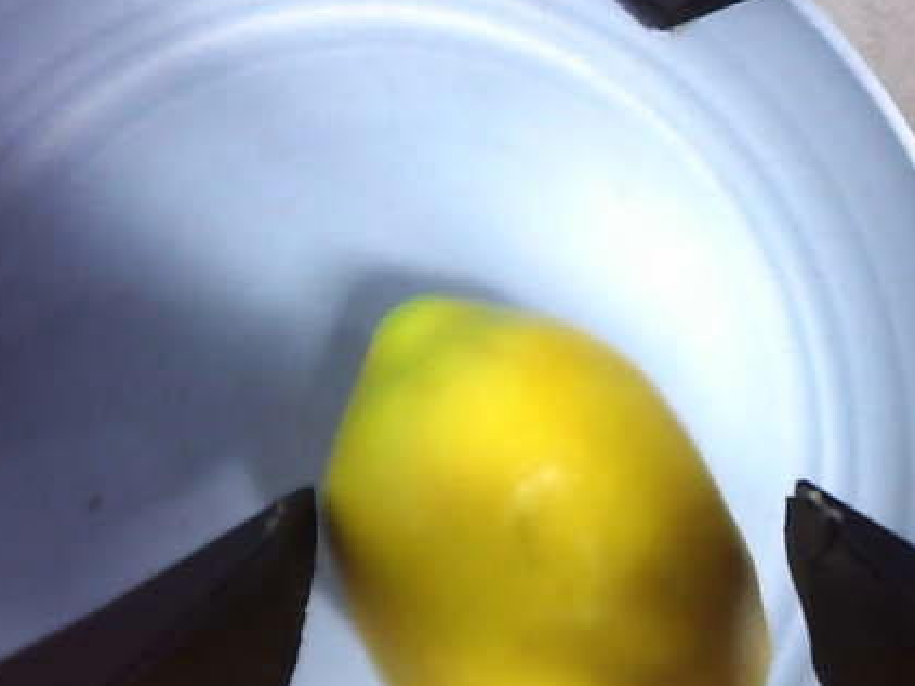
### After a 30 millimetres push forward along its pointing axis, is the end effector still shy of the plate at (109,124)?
yes

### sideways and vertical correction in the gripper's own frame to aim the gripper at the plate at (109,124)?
88 millimetres left and 40 millimetres up

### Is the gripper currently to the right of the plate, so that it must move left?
yes

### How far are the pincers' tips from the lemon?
approximately 12 millimetres

